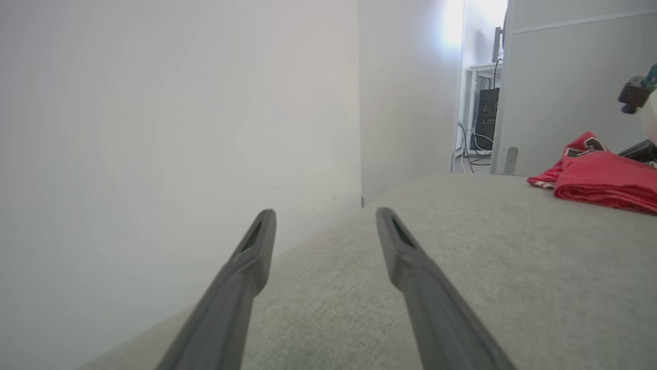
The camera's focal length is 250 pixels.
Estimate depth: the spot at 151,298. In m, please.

0.278

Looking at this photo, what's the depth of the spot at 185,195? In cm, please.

29.1

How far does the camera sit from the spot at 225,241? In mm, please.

335

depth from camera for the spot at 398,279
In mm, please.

80

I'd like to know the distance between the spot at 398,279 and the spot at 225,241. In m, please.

0.305

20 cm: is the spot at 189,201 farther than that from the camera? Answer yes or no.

Yes

